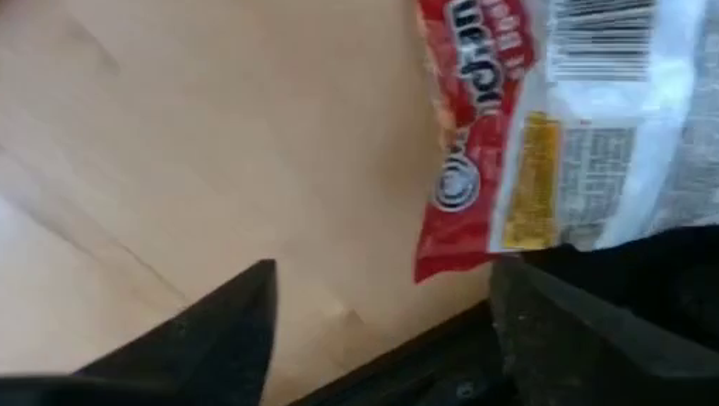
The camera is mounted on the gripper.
- Work out how far the surface at (588, 19) is from the camera's viewpoint. (Unit: meters) Leave out the unit.
= 0.101
- Work out how far the surface at (712, 338) is from the camera's viewpoint. (Unit: meters) Leave out the unit.
= 0.150
- How far is the surface at (240, 377) from me, looking through this camera, in meters? Leave out the unit.
= 0.072
- What's the depth of the surface at (538, 36) in this frame, in meters? Leave out the unit.
= 0.108
